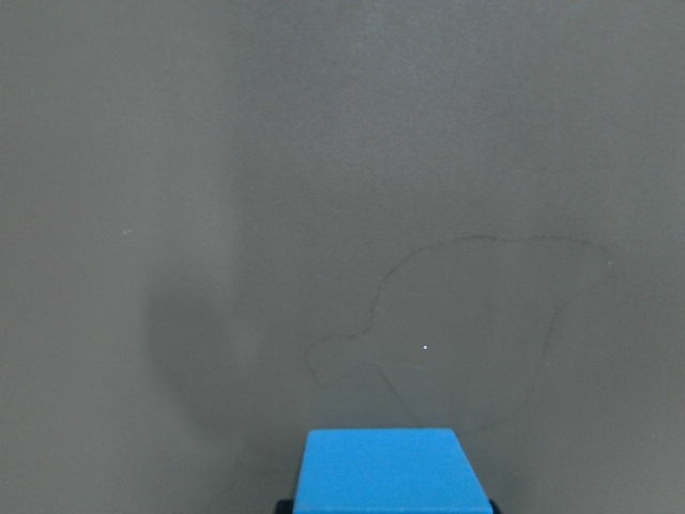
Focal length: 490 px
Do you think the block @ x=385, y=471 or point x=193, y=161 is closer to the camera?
the block @ x=385, y=471
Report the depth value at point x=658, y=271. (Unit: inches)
6.8 in
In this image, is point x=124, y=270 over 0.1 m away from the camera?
yes
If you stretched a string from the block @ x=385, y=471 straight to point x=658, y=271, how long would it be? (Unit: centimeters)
11.8 cm
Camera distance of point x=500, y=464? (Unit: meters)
0.178 m
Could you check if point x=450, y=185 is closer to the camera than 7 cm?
no
